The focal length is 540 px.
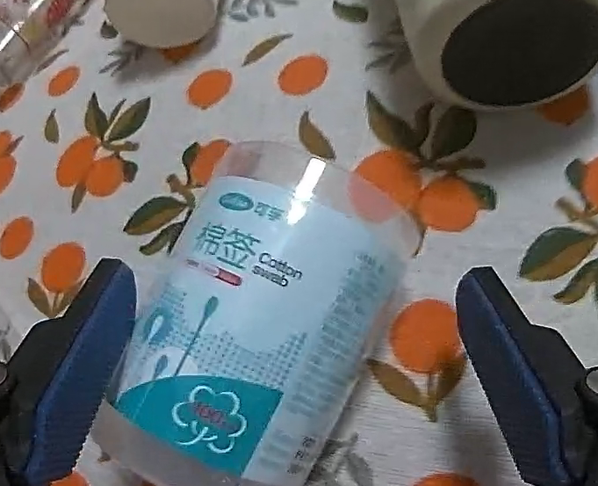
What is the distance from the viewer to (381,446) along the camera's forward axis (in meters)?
0.141

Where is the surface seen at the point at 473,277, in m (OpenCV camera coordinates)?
(0.037, 0.008, 0.112)

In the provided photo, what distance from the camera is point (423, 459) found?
0.445 feet

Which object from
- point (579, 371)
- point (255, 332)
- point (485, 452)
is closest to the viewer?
point (579, 371)

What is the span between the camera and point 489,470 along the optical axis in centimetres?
12.9

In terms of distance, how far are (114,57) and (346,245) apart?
19.5 cm

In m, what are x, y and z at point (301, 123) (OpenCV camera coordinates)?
(0.001, -0.044, 0.198)

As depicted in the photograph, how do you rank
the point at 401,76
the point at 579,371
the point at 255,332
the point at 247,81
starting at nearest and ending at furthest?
1. the point at 579,371
2. the point at 255,332
3. the point at 401,76
4. the point at 247,81

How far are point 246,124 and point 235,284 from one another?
108 mm

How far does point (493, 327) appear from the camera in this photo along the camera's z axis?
0.098 metres

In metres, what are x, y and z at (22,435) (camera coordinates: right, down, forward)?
(-0.040, 0.031, 0.070)

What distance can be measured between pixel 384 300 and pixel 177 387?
0.172ft

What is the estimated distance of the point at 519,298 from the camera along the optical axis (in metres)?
0.146

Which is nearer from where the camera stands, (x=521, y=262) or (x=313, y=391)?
(x=313, y=391)

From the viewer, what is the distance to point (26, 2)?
24.6 centimetres

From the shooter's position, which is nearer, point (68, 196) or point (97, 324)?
point (97, 324)

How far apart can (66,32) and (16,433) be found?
279mm

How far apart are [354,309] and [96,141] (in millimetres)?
159

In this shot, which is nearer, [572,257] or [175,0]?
[572,257]

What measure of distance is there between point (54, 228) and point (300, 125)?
0.111m

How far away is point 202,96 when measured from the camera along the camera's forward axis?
0.724ft

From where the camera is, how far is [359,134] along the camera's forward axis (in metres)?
0.188

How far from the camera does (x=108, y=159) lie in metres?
0.220
